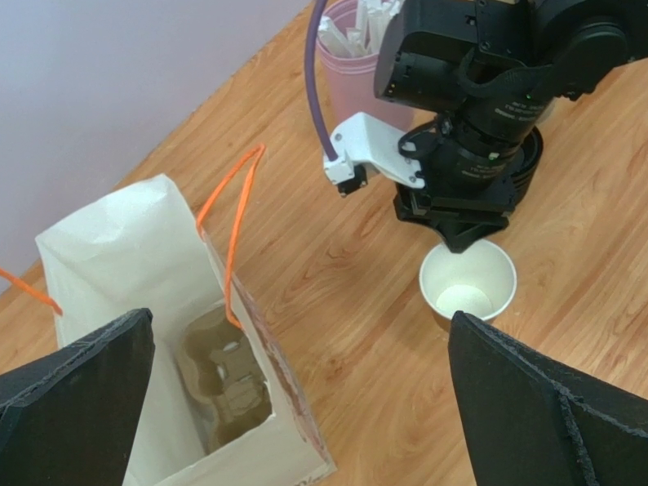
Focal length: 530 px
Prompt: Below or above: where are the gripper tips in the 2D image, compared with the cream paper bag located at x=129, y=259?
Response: In the 2D image, the gripper tips are below the cream paper bag located at x=129, y=259.

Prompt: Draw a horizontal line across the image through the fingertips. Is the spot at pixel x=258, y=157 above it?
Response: Yes.

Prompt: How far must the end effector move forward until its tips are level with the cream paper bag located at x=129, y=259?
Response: 8.3 inches in the pointing direction.

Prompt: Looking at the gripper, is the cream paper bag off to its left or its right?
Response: The cream paper bag? left.

